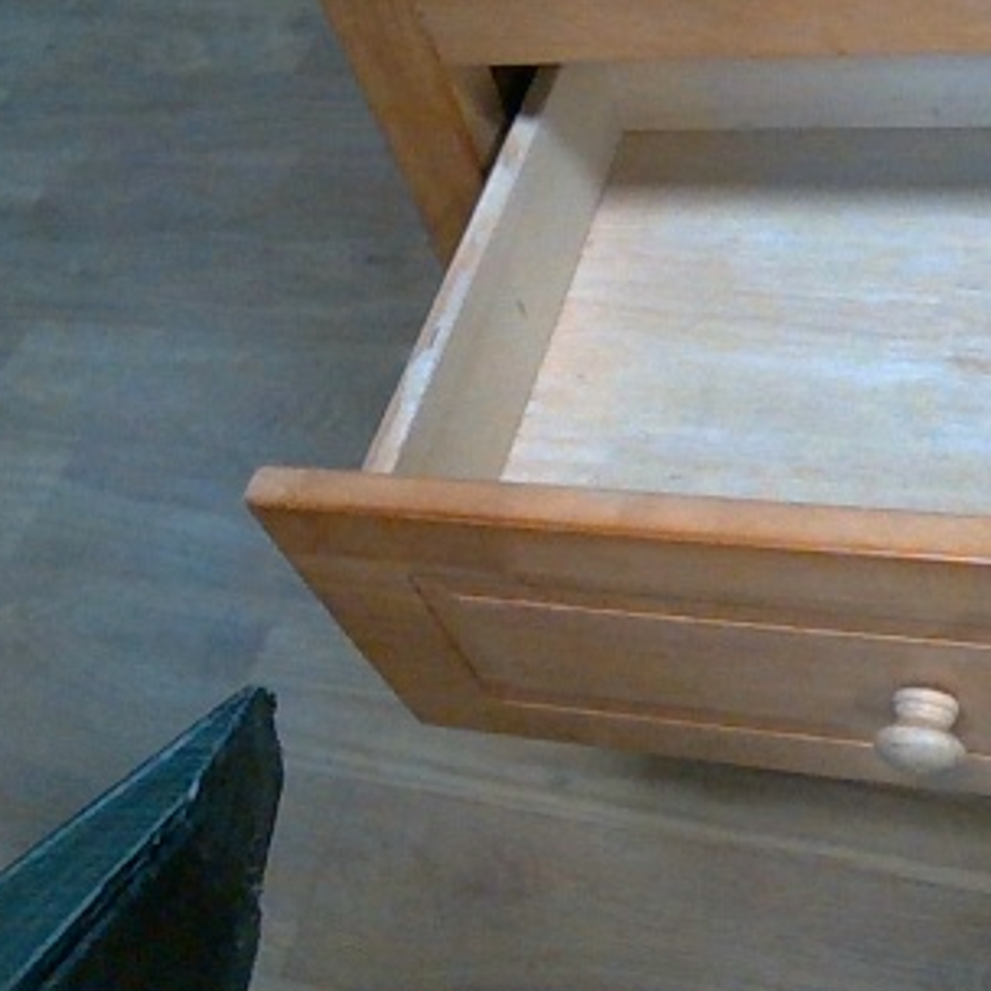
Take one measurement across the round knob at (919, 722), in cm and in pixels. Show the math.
Actual size ≈ 2.4 cm
Endpoints: (919, 686), (919, 774)
Size in the image = 774 - 686 = 88 px
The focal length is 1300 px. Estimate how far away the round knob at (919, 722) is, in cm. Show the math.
Depth = focal length * actual size / size in the image = 1300 * 2.4 / 88 = 35.5 cm
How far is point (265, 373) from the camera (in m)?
0.985
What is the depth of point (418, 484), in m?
0.350
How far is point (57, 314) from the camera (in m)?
1.075
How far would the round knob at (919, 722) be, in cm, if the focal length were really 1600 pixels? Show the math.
Depth = focal length * actual size / size in the image = 1600 * 2.4 / 88 = 43.6 cm
